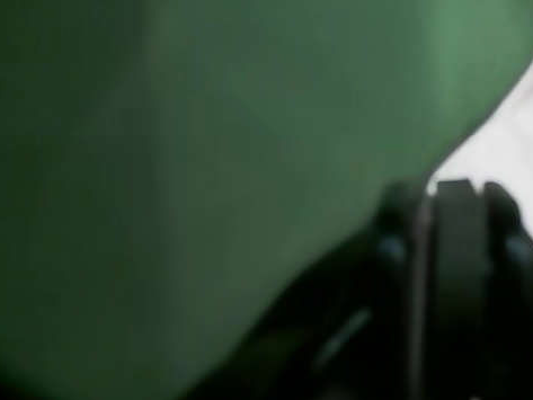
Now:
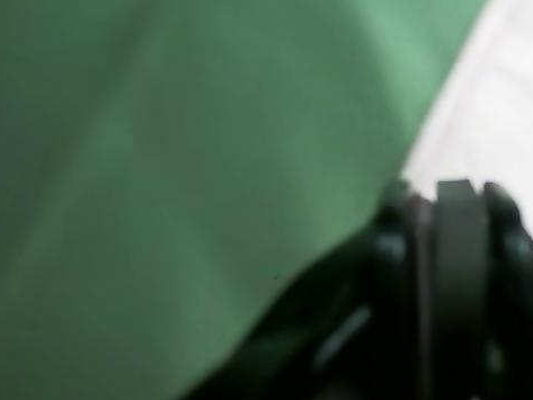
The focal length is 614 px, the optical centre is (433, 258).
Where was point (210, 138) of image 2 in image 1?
out of view
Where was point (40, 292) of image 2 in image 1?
out of view
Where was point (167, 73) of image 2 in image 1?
out of view
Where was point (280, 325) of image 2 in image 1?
on the gripper
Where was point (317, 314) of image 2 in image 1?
on the gripper
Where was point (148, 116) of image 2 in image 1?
out of view
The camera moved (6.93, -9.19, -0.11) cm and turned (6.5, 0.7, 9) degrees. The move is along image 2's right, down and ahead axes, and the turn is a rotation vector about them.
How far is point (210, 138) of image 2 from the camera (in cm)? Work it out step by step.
In image 1: out of view, so can't triangulate
Estimated depth ≈ 23.4 cm
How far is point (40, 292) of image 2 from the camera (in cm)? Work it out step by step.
In image 1: out of view, so can't triangulate
Estimated depth ≈ 20.8 cm
